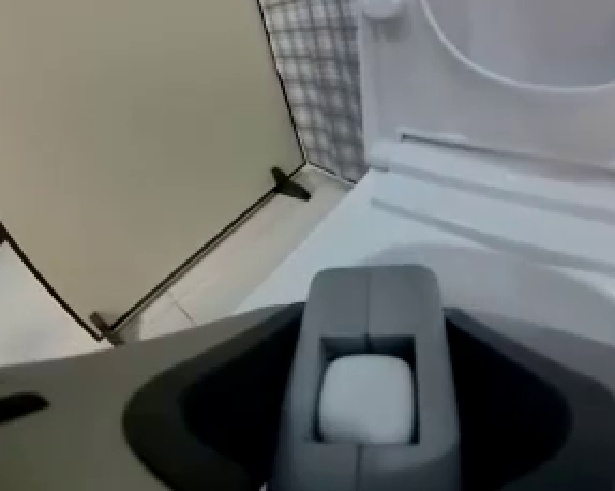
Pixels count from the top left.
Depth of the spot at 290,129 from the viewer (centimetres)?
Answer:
About 112.3 centimetres
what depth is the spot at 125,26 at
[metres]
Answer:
About 0.671 metres
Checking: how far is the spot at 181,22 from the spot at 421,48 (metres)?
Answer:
About 0.810 metres
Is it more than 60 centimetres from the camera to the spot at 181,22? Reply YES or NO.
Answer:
YES
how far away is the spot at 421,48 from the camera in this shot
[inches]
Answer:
About 9.3 inches
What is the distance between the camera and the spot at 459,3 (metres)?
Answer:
About 0.223 metres
